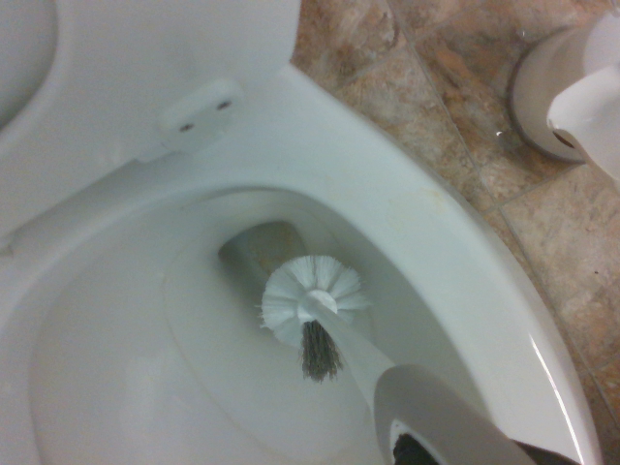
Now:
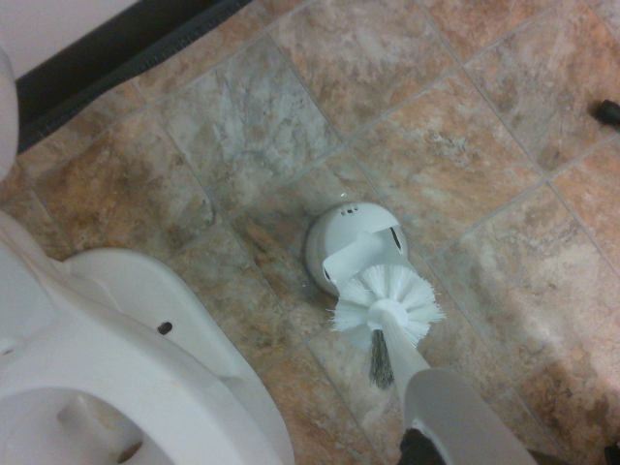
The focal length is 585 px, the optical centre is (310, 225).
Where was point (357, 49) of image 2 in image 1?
out of view
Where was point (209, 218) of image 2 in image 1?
[390, 38]
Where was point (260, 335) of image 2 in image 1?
hidden
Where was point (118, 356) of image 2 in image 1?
[355, 148]
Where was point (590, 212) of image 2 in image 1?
out of view
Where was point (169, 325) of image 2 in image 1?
hidden
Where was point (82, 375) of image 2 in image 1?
[301, 170]
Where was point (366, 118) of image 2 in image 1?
out of view
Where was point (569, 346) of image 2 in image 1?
out of view
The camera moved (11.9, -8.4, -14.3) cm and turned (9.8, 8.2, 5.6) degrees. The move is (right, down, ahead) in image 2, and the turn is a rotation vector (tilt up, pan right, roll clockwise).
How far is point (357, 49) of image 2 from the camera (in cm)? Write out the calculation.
In image 1: out of view, so can't triangulate
Depth ≈ 84.0 cm
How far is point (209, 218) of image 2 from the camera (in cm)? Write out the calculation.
In image 1: (390, 38)
Lens distortion: small
Without the rotation = (390, 38) rotated by (-9.8, -8.2, -5.6) degrees = (291, 142)
Disparity in x = 291 - 209 = 82 px
Pixels from centre = 291 - 310 = -19 px
Depth = (focal length * move right - pixels from centre * move ahead) / disparity = (585 * 11.9 - (-19) * (-14.3)) / 82 = (6961.5 - 271.7) / 82 = 6689.8 / 82 = 81.6 cm
